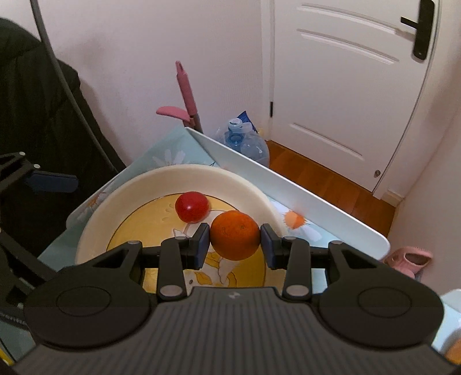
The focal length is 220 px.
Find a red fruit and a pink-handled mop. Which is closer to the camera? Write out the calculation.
Red fruit: pixel (192, 204), depth ≈ 20.0 cm
Pink-handled mop: pixel (189, 117), depth ≈ 43.7 cm
Compare the depths: 20.0 < 43.7
Closer: red fruit
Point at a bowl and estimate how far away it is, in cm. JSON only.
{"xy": [140, 211], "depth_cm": 22.4}
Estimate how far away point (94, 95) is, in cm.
52.0
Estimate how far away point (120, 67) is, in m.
0.537
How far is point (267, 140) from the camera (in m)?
1.457
